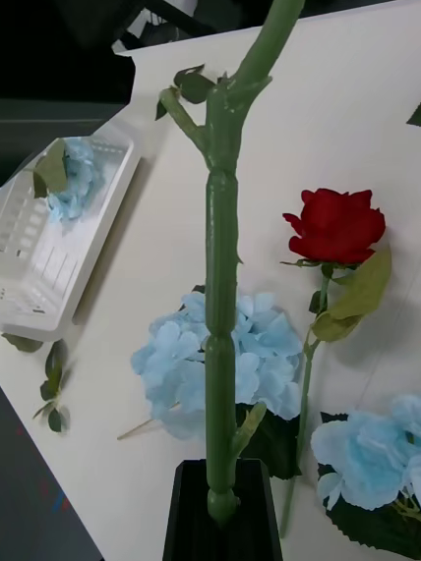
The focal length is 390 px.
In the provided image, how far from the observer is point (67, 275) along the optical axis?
0.691 metres

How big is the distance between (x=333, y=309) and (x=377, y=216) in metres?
0.085

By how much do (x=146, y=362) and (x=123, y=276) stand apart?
0.262m

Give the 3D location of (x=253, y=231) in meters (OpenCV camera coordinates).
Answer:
(0.050, -0.058, 0.454)

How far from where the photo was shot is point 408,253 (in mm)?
334

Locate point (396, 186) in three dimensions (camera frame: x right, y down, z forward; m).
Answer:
(0.174, -0.088, 0.356)

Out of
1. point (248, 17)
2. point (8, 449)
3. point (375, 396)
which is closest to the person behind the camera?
point (375, 396)

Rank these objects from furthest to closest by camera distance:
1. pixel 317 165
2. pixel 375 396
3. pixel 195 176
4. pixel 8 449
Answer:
1. pixel 8 449
2. pixel 195 176
3. pixel 317 165
4. pixel 375 396

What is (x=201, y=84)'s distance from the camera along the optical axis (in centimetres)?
56.9

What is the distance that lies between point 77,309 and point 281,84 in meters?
0.467

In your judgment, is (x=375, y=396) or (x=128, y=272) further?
(x=128, y=272)

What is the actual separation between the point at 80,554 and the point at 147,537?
1545mm

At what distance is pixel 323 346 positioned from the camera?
364mm

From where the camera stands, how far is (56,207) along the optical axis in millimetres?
697

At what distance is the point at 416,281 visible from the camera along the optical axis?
1.065ft

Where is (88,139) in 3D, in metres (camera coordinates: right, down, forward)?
(-0.215, -0.248, 0.676)

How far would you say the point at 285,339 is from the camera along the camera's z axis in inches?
14.73

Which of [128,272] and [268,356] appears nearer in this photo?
[268,356]

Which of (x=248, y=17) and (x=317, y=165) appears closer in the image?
(x=317, y=165)

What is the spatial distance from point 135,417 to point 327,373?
0.269 metres

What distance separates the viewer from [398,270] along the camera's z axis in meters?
0.336

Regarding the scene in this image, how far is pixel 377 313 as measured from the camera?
33.9 centimetres

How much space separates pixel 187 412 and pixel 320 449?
0.107 meters
